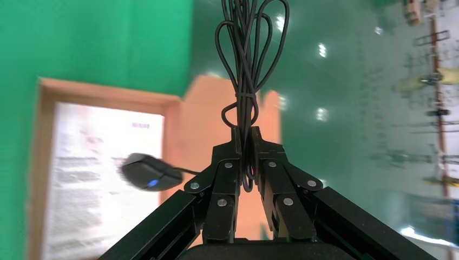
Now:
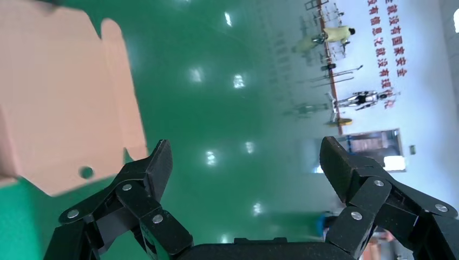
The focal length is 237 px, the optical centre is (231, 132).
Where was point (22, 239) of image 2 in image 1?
out of view
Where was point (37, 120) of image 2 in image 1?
hidden
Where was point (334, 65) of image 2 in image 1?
[447, 112]
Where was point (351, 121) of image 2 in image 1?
out of view
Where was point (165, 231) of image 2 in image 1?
on the gripper
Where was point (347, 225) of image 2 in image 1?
on the gripper
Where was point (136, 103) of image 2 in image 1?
hidden
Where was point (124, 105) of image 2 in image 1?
hidden
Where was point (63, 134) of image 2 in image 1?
hidden
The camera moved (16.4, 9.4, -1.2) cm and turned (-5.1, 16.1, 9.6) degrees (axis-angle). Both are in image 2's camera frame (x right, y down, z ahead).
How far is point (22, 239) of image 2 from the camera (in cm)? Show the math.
In image 1: out of view, so can't triangulate
Estimated depth ≈ 36.1 cm
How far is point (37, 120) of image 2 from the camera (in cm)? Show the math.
In image 1: hidden, so can't triangulate
Estimated depth ≈ 35.9 cm
